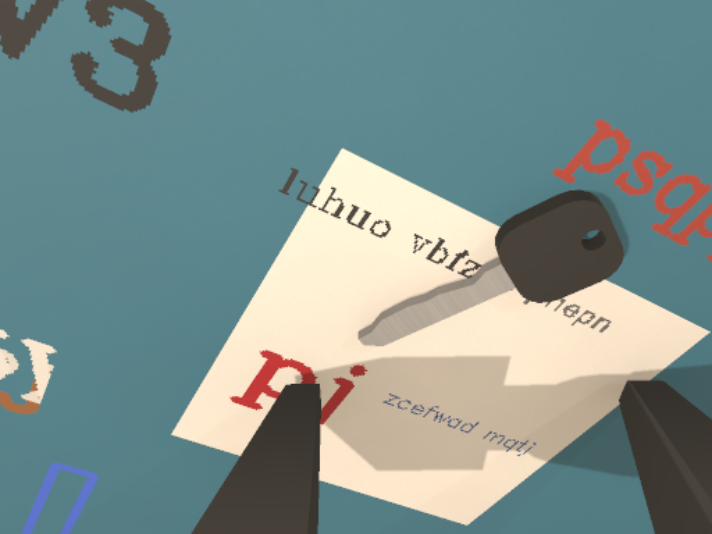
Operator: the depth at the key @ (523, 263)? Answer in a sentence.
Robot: The camera is 0.102 metres from the key @ (523, 263).
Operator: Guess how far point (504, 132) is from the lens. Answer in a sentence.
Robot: I'd say 0.091 metres.
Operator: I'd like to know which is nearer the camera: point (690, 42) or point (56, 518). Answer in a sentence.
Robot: Point (690, 42) is closest.
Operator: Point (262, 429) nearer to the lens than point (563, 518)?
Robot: Yep
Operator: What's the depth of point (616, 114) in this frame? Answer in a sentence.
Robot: I'd estimate 0.089 metres.
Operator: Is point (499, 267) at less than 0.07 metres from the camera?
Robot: Nope
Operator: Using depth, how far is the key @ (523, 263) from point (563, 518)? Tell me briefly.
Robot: 0.090 metres or so.
